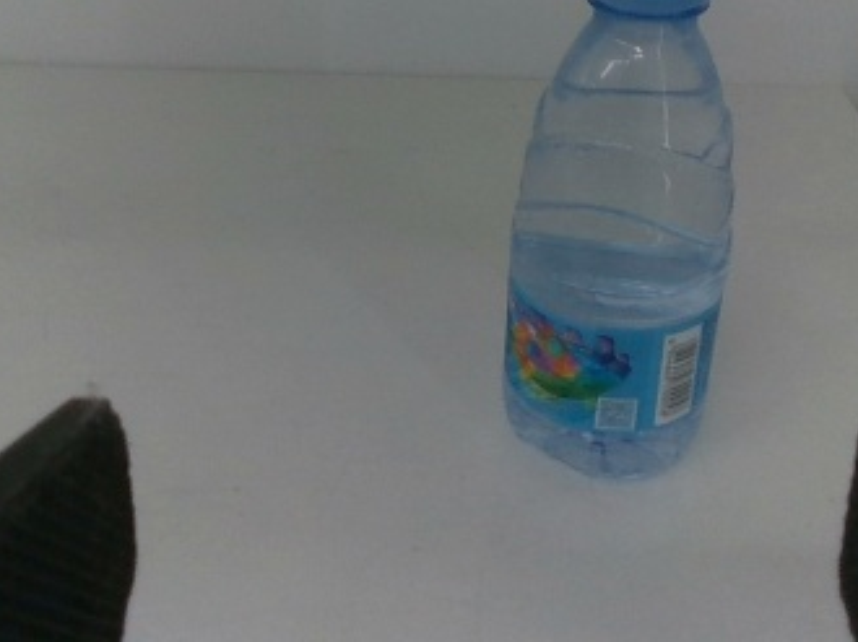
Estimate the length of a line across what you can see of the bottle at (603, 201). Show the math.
Real size ≈ 5.9 cm
Edges: (521, 194), (728, 213)
Apparent size = √((728 - 521)² + (213 - 194)²) = 208 px
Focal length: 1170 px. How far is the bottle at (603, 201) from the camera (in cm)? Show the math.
Depth = focal length × real size / apparent size = 1170 × 5.9 / 208 = 33.2 cm
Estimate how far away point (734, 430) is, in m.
0.402
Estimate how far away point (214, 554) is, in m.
0.346
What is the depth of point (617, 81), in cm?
31.5
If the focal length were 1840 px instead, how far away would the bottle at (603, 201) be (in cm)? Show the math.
Depth = focal length × real size / apparent size = 1840 × 5.9 / 208 = 52.2 cm
